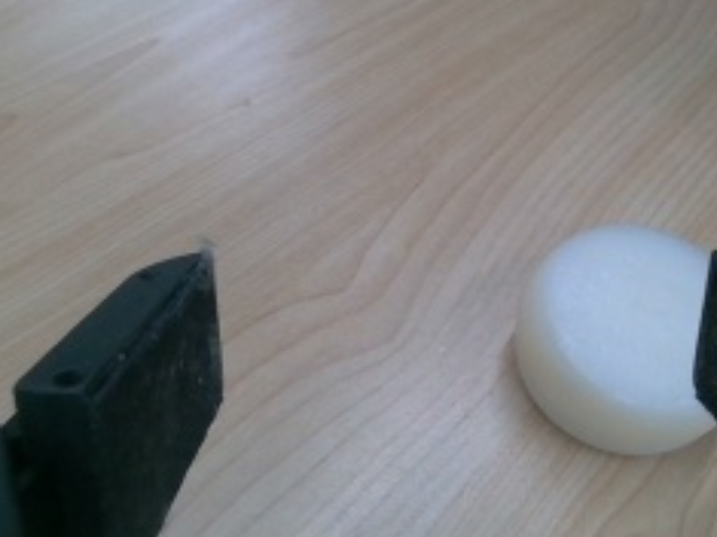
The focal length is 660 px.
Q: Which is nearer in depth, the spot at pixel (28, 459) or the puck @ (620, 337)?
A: The spot at pixel (28, 459).
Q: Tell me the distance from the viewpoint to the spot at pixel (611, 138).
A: 264 mm.
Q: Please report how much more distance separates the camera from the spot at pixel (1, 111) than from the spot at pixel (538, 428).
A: 81 mm.
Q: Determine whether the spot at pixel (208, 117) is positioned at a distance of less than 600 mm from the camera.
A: Yes.
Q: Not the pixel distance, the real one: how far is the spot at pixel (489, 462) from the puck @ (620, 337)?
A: 52 mm.
